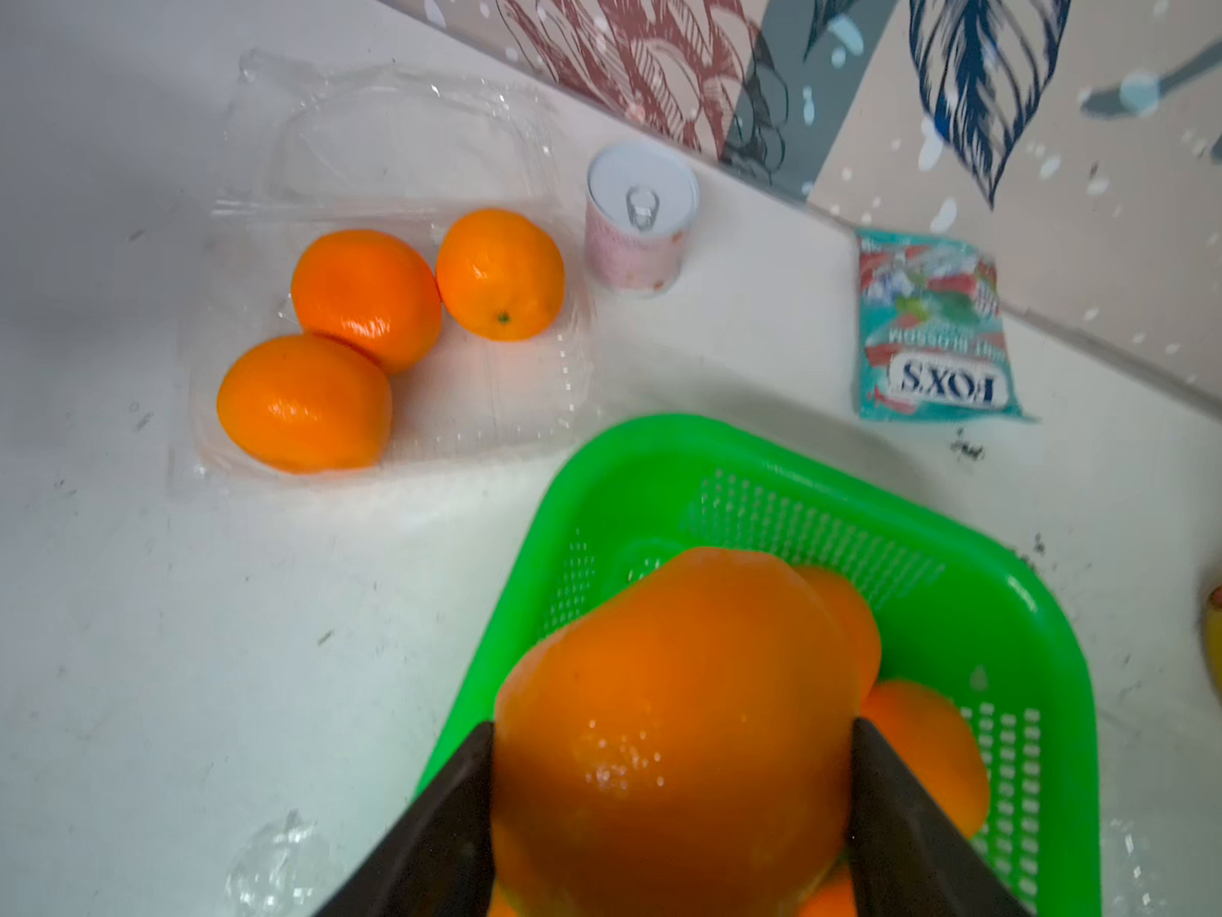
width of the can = 7 centimeters
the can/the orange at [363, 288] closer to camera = the orange
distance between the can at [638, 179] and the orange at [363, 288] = 18 centimeters
